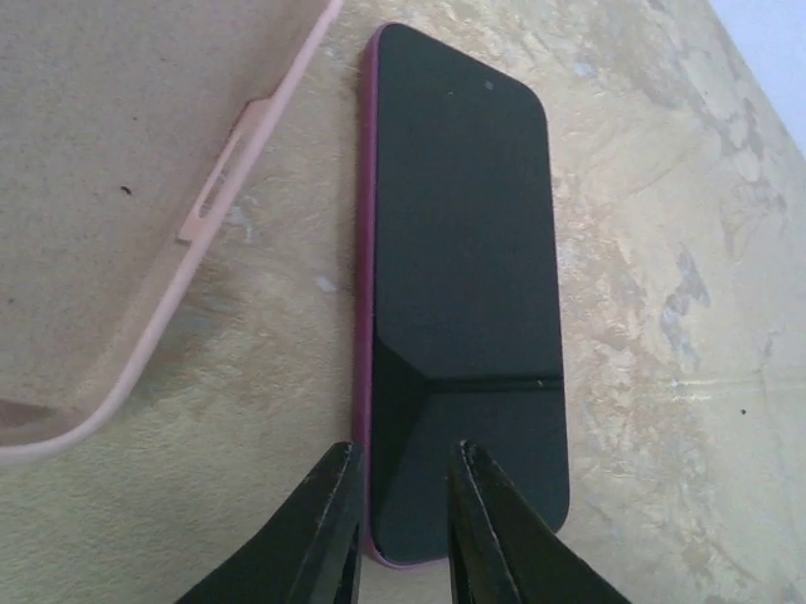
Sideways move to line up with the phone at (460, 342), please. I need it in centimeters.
Best guess: 1.4 cm right.
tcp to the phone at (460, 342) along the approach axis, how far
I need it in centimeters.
4.3 cm in the pointing direction.
